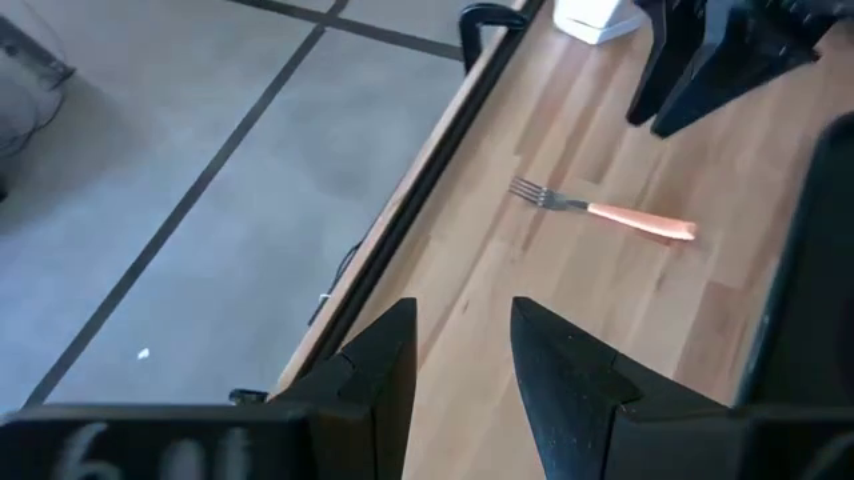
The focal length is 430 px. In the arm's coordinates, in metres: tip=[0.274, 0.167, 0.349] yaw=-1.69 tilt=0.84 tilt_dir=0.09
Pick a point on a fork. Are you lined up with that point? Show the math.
Fork: at (601, 211)
Going straight down, the gripper lands at: (526, 424)
Error right in the picture: about 0.106 m
Error up in the picture: about 0.223 m
Picture right, in the arm's axes = (cos(yaw), sin(yaw)) = (cos(-1.69), sin(-1.69)) = (-0.119, -0.993)
Picture up, in the arm's axes = (-sin(yaw), cos(yaw)) = (0.993, -0.119)
Move = error right * picture right + error up * picture up = 0.106 * (-0.119, -0.993) + 0.223 * (0.993, -0.119) = (0.209, -0.132) m
Target = tip + move = (0.274, 0.167) + (0.209, -0.132) = (0.483, 0.035) m
Distance to move = sqrt(0.209^2 + (-0.132)^2) = 0.247 m
Lined up (within 0.02 m)? 0.247 >= 0.02, so no
